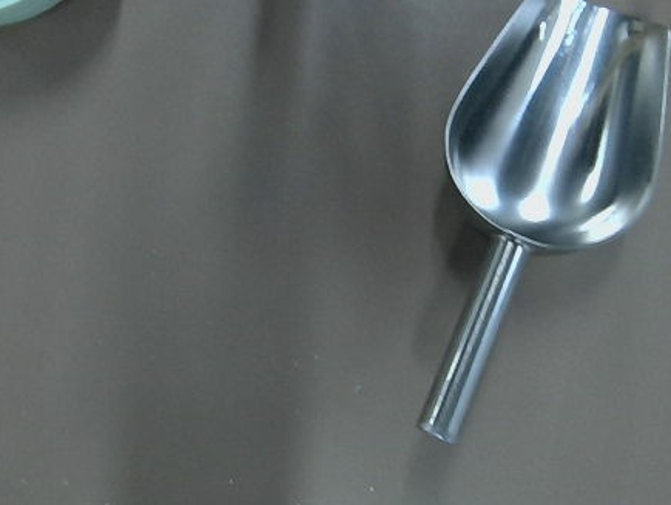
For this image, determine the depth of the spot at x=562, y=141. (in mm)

353 millimeters.

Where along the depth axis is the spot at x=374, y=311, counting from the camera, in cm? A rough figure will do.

Estimated at 37 centimeters.

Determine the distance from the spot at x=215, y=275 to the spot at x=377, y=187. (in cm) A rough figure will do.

My estimate is 10 centimeters.

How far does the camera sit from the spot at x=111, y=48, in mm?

381 millimeters or so.

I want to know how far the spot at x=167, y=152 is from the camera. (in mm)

376 millimeters, roughly.

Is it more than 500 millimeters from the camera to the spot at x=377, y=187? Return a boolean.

false

